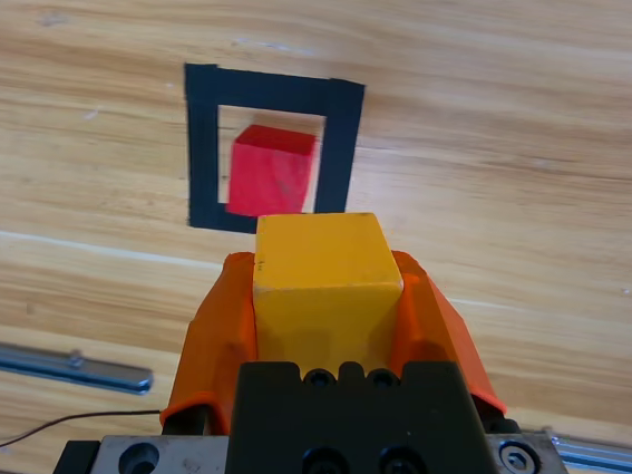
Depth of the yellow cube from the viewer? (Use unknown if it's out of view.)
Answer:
Approx. 116 millimeters
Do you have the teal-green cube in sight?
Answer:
Nope
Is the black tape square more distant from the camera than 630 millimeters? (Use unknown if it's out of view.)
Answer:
Nope
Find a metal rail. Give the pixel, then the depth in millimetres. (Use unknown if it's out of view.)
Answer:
(47, 361), 353 millimeters
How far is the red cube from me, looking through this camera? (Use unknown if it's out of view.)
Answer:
Approx. 226 millimeters
